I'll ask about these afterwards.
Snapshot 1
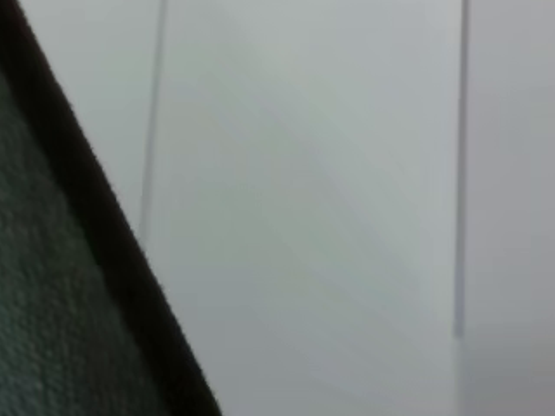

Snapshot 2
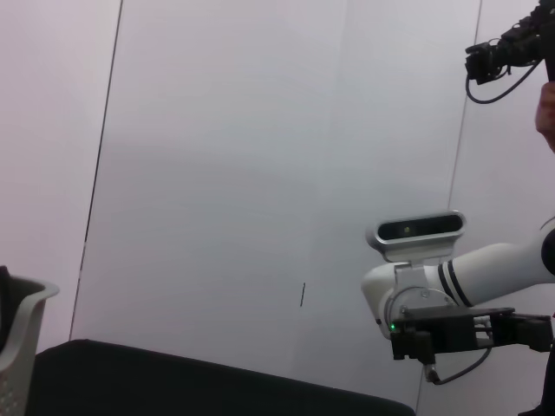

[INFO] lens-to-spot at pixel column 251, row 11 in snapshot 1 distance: 760 mm
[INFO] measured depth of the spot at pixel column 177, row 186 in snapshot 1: 680 mm
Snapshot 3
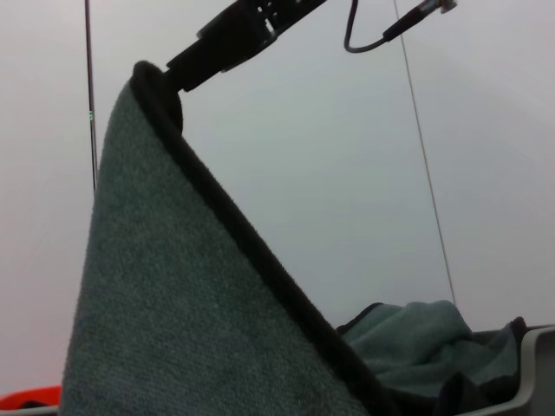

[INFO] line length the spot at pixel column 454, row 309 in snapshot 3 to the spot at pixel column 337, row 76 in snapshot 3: 312 mm
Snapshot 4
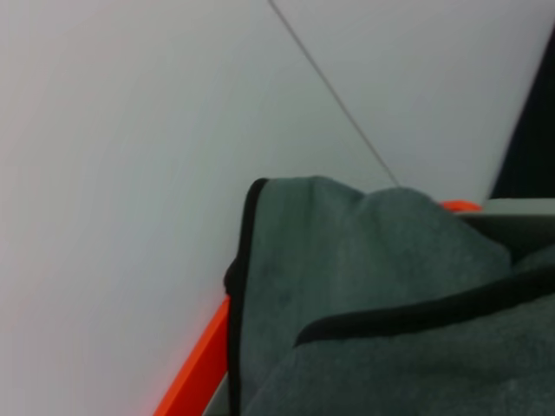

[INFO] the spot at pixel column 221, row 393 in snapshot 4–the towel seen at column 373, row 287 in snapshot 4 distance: 129 mm
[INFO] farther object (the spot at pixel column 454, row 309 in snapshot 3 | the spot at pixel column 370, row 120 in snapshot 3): the spot at pixel column 370, row 120 in snapshot 3
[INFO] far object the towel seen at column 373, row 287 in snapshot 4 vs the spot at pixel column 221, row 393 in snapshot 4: the spot at pixel column 221, row 393 in snapshot 4
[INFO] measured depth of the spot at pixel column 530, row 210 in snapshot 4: 228 mm
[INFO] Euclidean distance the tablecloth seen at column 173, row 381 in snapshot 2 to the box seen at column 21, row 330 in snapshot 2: 544 mm
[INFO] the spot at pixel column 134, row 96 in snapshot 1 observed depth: 659 mm
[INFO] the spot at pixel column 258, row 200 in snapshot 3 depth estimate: 554 mm
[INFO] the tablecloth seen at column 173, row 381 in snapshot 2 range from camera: 839 mm
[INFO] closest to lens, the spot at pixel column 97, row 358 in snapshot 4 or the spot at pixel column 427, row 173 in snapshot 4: the spot at pixel column 97, row 358 in snapshot 4
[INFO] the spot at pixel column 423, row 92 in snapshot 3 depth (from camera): 666 mm
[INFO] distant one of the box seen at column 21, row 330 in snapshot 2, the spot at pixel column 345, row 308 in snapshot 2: the spot at pixel column 345, row 308 in snapshot 2
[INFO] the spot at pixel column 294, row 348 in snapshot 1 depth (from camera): 757 mm
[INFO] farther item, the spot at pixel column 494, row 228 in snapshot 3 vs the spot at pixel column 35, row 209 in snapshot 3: the spot at pixel column 494, row 228 in snapshot 3
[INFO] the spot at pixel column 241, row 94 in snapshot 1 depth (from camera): 740 mm
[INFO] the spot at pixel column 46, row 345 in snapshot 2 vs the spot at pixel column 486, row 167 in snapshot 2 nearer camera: the spot at pixel column 46, row 345 in snapshot 2
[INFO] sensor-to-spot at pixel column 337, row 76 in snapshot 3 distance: 625 mm
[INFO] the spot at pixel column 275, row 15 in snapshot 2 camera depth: 928 mm
